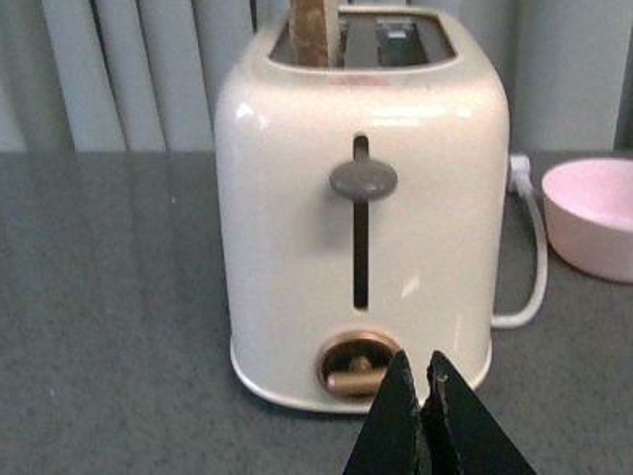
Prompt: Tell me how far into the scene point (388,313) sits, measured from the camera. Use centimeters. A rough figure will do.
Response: Around 28 cm.

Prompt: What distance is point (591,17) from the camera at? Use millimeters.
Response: That's 552 mm.

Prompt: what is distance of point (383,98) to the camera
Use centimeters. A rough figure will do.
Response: Looks like 25 cm.

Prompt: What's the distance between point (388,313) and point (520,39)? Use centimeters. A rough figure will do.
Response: 42 cm

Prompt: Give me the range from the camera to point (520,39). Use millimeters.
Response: 600 mm from the camera.

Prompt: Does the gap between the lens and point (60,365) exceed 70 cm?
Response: no

